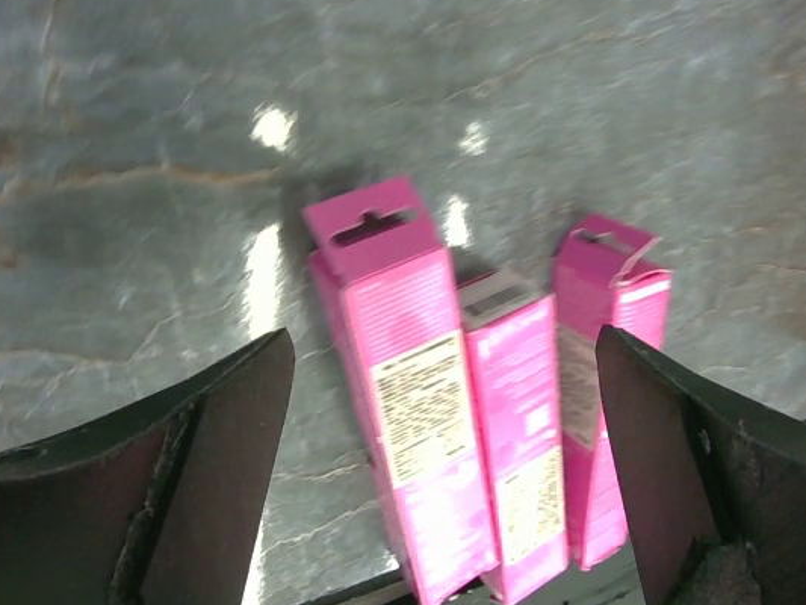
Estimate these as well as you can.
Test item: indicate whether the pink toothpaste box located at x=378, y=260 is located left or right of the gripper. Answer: That's left.
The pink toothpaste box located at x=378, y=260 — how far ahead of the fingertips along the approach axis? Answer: Around 3.5 cm to go.
